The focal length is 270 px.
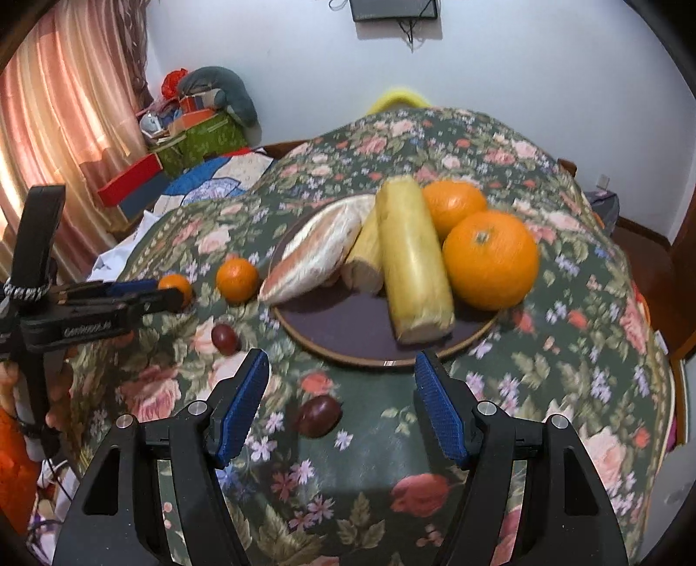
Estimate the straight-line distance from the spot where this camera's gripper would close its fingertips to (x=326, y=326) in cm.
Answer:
5.3

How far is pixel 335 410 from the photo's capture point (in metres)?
0.133

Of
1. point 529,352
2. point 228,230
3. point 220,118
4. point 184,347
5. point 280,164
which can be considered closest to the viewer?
point 529,352

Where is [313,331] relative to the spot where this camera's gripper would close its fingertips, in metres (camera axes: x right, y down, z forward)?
(-0.018, -0.008, 0.045)

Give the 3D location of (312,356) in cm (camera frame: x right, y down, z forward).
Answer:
(-1.8, 4.5, 17.5)

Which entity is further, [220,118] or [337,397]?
[220,118]

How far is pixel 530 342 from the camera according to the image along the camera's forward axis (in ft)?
0.479

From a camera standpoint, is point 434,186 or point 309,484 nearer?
point 309,484

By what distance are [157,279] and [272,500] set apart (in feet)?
0.803

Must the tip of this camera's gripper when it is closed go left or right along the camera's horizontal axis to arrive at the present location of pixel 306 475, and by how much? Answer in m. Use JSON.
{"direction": "left", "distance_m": 0.019}

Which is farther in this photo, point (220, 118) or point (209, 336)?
point (220, 118)

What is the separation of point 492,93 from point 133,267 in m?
1.518

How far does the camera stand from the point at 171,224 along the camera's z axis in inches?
14.91

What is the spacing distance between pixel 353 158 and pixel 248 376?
1.602 feet

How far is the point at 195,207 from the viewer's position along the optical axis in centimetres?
38.2

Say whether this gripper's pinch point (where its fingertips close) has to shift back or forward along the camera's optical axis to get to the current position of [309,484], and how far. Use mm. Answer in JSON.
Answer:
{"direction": "back", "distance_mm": 18}

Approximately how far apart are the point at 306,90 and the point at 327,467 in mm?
1616

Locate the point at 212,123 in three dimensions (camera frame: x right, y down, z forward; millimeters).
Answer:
(-739, -958, 1217)

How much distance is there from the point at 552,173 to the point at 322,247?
0.489m

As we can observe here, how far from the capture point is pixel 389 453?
4.69 inches

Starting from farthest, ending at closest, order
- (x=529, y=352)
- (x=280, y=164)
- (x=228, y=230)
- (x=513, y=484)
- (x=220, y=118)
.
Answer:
1. (x=220, y=118)
2. (x=280, y=164)
3. (x=228, y=230)
4. (x=529, y=352)
5. (x=513, y=484)

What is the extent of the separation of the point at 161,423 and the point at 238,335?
132mm

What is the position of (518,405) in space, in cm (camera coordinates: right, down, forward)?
(10.3, 6.7, 11.9)

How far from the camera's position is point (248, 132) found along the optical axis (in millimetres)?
1488

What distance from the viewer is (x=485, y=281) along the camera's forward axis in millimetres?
134

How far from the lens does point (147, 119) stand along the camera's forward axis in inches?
45.97

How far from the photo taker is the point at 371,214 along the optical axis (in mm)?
204
